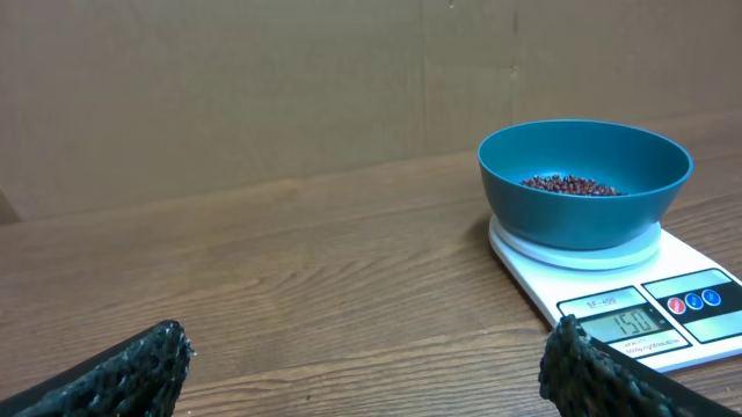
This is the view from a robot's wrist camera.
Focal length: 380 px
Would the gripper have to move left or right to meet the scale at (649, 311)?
Right.

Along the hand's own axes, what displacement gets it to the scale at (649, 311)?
20.6 cm right; 11.6 cm down; 14.5 cm forward.

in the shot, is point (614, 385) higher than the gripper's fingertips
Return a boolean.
False.

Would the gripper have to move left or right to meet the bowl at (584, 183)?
Right.

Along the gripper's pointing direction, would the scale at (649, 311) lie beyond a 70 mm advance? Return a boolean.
True

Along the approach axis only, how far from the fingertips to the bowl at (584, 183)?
28.5 cm.

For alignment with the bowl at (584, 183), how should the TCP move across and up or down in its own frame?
21.7 cm right; 7.1 cm down.

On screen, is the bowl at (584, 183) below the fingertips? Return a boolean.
False.

